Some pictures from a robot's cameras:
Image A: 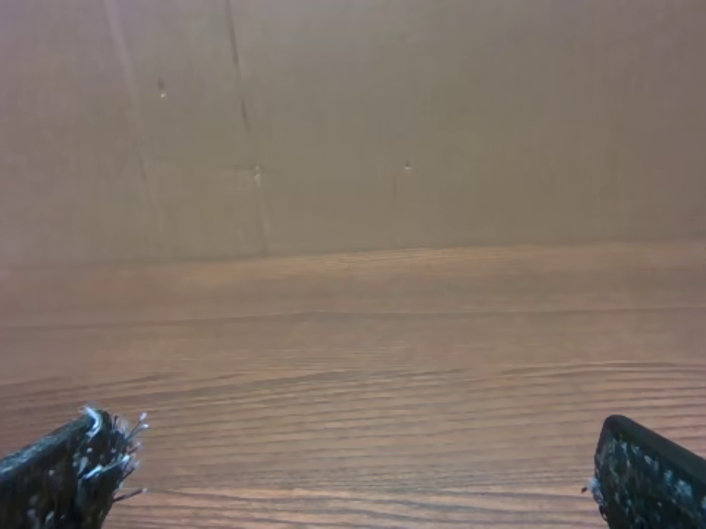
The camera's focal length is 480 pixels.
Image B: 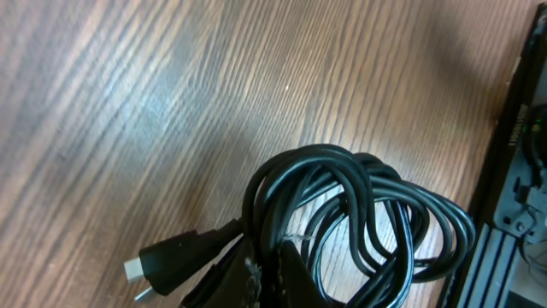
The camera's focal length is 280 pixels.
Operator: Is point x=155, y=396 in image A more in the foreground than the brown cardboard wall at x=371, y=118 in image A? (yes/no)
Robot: yes
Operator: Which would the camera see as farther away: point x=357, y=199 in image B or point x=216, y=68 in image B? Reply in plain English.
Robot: Seen from the camera, of point x=357, y=199 in image B and point x=216, y=68 in image B the further one is point x=216, y=68 in image B.
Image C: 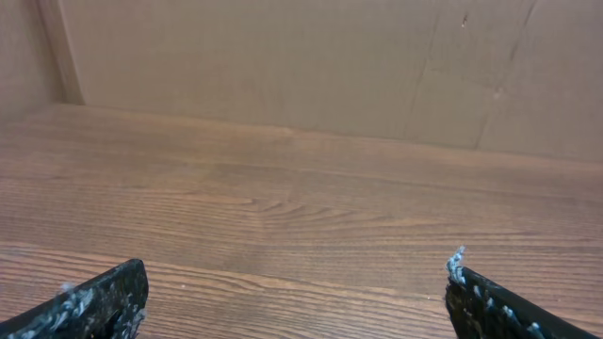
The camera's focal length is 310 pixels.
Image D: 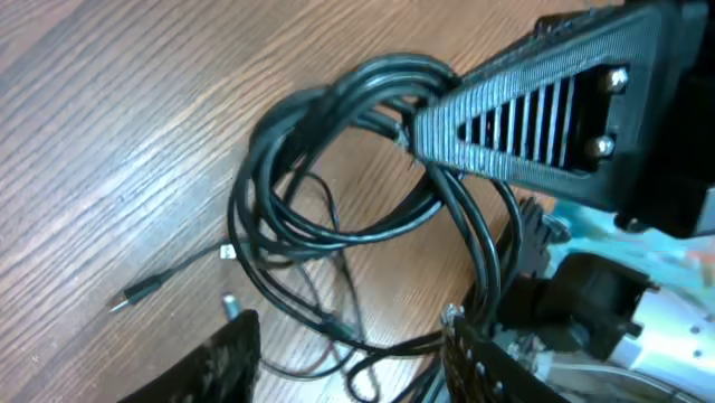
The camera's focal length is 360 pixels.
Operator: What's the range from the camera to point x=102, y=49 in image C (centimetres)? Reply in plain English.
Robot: In camera coordinates, point x=102, y=49 in image C has a depth of 59 cm.
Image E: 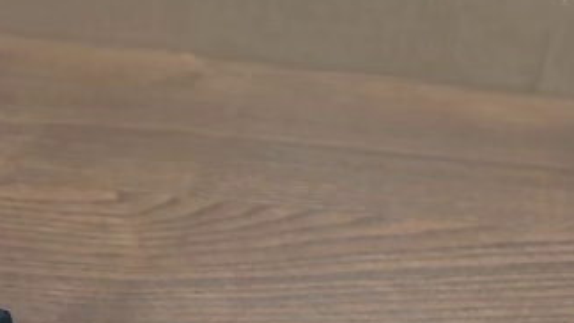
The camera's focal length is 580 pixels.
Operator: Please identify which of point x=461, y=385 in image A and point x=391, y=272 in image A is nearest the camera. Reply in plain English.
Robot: In the depth comparison of point x=461, y=385 in image A and point x=391, y=272 in image A, the closer one is point x=461, y=385 in image A.
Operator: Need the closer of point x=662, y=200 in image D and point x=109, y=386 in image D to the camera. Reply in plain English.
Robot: Of point x=662, y=200 in image D and point x=109, y=386 in image D, the camera is closer to point x=662, y=200 in image D.
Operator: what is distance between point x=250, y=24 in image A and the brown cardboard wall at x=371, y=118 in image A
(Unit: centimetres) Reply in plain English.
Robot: A string stretched from point x=250, y=24 in image A to the brown cardboard wall at x=371, y=118 in image A would measure 17 cm.
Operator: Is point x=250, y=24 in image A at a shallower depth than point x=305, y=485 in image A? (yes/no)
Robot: no
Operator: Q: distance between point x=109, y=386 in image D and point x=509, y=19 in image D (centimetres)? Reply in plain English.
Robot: From point x=109, y=386 in image D to point x=509, y=19 in image D it is 65 cm.
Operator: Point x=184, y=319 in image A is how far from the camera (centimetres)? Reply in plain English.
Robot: Seen from the camera, point x=184, y=319 in image A lies at a depth of 52 cm.
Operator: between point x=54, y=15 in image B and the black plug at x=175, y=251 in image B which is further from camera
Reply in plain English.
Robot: Measured from the camera, the farther of point x=54, y=15 in image B and the black plug at x=175, y=251 in image B is point x=54, y=15 in image B.
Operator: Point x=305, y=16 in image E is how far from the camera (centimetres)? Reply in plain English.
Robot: Point x=305, y=16 in image E lies at roughly 60 cm from the camera.
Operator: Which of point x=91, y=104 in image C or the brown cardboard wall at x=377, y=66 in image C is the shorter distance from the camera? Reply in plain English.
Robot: From the camera's viewpoint, the closer of point x=91, y=104 in image C and the brown cardboard wall at x=377, y=66 in image C is the brown cardboard wall at x=377, y=66 in image C.
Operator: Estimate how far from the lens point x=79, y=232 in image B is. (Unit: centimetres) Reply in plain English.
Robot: Point x=79, y=232 in image B appears at a camera distance of 18 cm.
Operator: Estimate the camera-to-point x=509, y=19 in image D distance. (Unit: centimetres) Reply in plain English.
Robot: From where the picture was taken, point x=509, y=19 in image D is about 55 cm away.
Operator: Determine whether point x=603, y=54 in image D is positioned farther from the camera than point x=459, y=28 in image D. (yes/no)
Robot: no
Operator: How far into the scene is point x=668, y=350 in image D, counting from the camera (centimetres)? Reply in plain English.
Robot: Point x=668, y=350 in image D has a depth from the camera of 27 cm.
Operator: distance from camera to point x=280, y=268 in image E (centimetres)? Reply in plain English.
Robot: Point x=280, y=268 in image E is at a depth of 36 cm.
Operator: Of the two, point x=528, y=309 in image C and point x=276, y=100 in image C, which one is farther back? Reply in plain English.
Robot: From the camera's viewpoint, the farther of point x=528, y=309 in image C and point x=276, y=100 in image C is point x=276, y=100 in image C.
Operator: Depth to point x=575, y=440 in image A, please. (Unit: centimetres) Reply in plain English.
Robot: Looking through the camera, point x=575, y=440 in image A is about 32 cm away.
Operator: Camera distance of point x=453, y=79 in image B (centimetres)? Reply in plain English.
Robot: Point x=453, y=79 in image B sits 27 cm from the camera.
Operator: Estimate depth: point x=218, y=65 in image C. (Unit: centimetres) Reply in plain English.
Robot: The z-distance from the camera to point x=218, y=65 in image C is 58 cm.
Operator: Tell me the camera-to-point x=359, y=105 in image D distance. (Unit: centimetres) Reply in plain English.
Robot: Along the camera's viewing axis, point x=359, y=105 in image D is 11 cm out.
